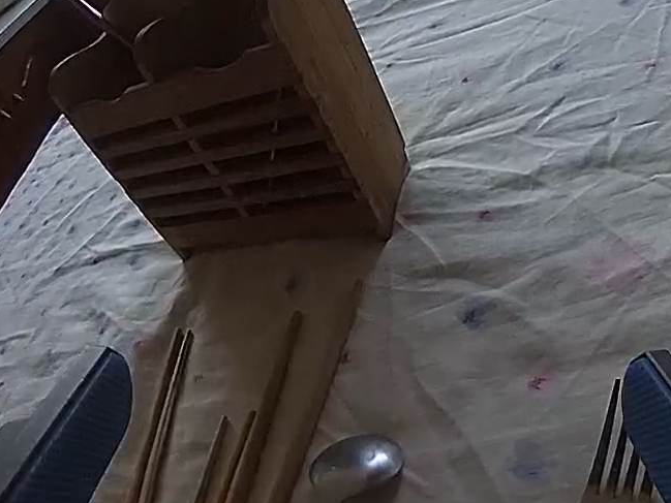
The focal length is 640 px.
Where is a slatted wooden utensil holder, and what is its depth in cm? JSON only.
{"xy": [276, 143], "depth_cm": 29.2}
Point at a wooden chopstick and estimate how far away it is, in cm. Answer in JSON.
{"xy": [139, 502], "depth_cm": 24.2}
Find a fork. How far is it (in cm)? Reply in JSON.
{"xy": [615, 502], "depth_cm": 17.4}
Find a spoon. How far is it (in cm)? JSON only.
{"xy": [357, 465], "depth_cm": 22.1}
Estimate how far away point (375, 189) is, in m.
0.313
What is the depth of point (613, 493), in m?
0.177
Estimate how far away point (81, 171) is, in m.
0.544
